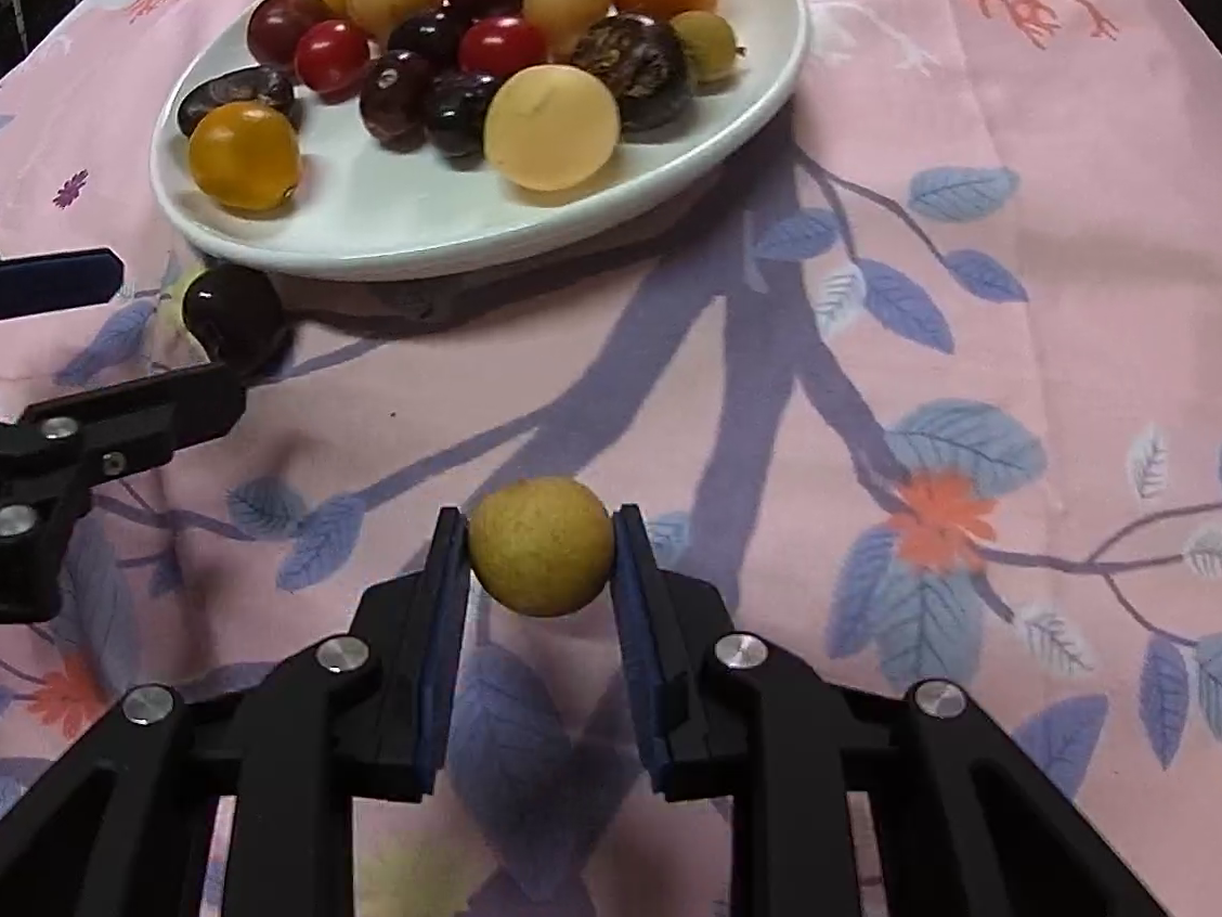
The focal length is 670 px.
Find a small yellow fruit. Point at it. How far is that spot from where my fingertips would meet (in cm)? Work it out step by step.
Where the fingertips would meet: pixel (548, 543), depth ~ 12.9 cm
Small yellow fruit: pixel (543, 545), depth ~ 10.4 cm
Ahead = object depth - fingertip depth = 10.4 - 12.9 = -2.5 cm
Right of the fingertips ~ -0.1 cm
Down from the fingertips ~ -0.7 cm
Distance = sqrt(ahead**2 + right**2 + down**2) = sqrt((-2.5)**2 + (-0.1)**2 + (-0.7)**2) = 2.6 cm
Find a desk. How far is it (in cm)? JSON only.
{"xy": [1094, 217], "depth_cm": 15.7}
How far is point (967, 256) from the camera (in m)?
0.165
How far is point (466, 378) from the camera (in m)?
0.175
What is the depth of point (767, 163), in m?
0.198
